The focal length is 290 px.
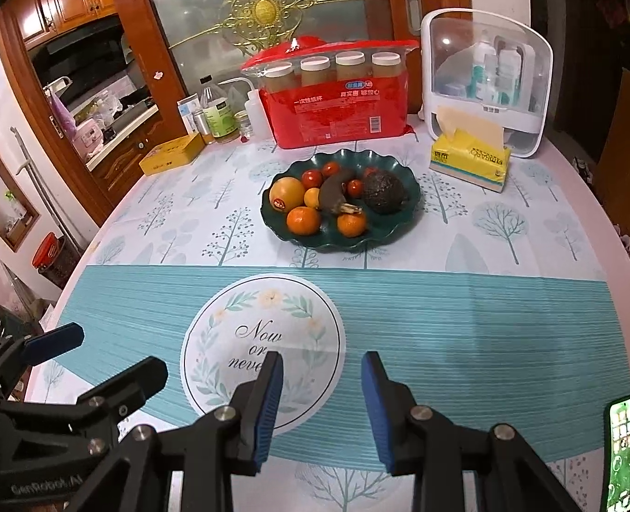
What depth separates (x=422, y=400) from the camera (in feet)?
0.76

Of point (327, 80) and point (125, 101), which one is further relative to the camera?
point (125, 101)

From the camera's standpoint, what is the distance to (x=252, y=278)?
36.8cm

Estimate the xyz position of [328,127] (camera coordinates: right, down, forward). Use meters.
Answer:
(0.027, -0.263, 0.537)

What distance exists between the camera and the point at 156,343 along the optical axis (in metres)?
0.33

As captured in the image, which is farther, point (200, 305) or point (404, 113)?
point (404, 113)

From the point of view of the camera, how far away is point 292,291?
0.34 m

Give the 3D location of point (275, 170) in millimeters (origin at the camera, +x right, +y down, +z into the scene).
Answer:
(-78, -170, 539)

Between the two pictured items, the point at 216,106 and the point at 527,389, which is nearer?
the point at 527,389

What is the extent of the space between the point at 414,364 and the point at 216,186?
19.31 inches

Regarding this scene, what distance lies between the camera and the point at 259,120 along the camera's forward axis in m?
0.62

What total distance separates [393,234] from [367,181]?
8.0cm

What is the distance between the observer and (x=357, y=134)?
0.55 meters

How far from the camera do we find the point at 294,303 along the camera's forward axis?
13.02 inches

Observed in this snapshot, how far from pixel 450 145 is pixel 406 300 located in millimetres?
286

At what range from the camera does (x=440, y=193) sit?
41.3 cm

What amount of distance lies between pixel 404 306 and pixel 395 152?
33.9 centimetres
